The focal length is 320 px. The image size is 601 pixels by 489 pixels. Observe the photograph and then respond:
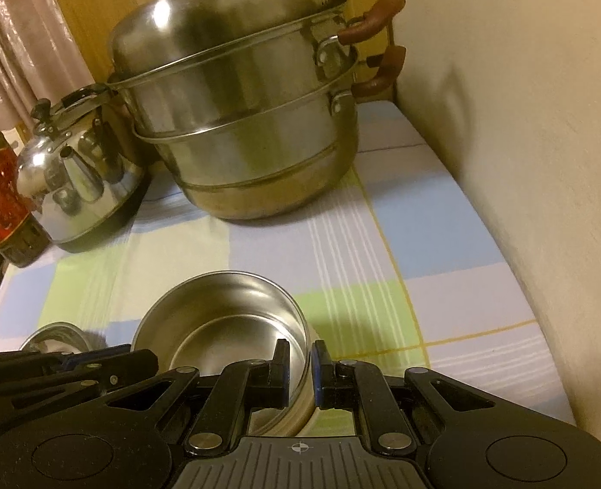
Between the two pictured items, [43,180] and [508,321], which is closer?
[508,321]

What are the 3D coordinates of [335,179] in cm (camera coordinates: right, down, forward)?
(4.2, -7.8, 38.0)

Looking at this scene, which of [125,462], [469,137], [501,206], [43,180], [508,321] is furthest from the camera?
[43,180]

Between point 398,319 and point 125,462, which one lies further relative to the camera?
point 398,319

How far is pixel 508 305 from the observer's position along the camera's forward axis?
0.259 m

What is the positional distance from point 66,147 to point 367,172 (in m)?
0.392

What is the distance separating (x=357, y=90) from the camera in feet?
0.930

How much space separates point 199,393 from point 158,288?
0.320 meters

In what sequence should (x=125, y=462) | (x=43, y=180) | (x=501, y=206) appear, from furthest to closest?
(x=43, y=180)
(x=501, y=206)
(x=125, y=462)

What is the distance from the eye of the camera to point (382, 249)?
33.4 centimetres

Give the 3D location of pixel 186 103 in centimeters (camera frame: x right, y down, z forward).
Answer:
(-10.6, -13.5, 27.2)

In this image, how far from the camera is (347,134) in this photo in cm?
35.5

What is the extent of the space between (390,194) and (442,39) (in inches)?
8.53

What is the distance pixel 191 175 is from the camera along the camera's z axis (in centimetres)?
34.2

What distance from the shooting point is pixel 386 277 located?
31.1 centimetres

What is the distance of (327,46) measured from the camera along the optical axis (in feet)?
0.829

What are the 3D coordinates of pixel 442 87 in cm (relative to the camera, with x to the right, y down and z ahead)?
(18.6, -21.2, 36.3)

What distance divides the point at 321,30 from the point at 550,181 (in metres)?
0.236

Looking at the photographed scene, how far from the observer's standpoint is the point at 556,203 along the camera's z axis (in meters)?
0.205

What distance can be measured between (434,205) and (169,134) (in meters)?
0.306

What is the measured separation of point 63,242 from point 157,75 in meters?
0.364

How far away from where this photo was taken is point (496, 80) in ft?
0.790
